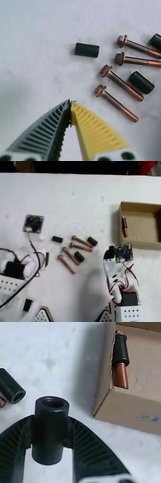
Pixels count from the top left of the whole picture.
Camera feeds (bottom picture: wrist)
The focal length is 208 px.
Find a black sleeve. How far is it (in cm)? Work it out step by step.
Pixel: (49, 432)
Endpoints: (52, 396), (52, 464)
Apparent span = 464 - 396 = 68 px
Physical span ≈ 4.0 cm
Distance = focal length × physical span / apparent span = 208 × 4.0 / 68 = 12.2 cm
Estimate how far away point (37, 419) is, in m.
0.117
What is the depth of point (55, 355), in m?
0.222
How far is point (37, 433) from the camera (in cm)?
11.9
